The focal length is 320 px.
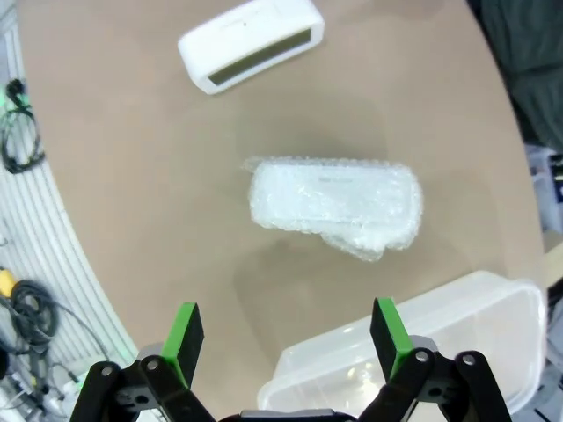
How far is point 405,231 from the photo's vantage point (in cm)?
27.0

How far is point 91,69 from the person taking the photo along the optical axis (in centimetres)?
33.2

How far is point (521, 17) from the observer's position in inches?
11.99

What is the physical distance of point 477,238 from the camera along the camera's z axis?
350 millimetres

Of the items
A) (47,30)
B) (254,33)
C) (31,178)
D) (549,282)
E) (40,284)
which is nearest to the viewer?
(254,33)

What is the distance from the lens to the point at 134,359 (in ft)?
1.843

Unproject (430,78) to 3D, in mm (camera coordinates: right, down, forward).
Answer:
(171, -159, 318)

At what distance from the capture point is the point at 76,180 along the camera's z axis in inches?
14.24

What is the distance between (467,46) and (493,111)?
86 millimetres

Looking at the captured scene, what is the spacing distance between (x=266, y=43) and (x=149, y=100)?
16.4 centimetres

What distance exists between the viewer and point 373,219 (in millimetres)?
267

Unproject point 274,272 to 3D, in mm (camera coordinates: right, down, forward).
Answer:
(-9, 65, 370)

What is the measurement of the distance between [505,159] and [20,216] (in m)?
0.860

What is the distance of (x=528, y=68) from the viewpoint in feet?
1.147

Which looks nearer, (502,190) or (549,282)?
(502,190)

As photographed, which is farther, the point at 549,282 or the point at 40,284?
the point at 549,282

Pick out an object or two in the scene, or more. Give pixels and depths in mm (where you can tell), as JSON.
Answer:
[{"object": "bare white unwrapped clock", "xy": [252, 43], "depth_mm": 256}, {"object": "wrapped clock", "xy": [335, 207], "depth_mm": 268}, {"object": "clear plastic tub", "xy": [466, 326]}]

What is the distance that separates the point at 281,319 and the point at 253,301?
0.042 m
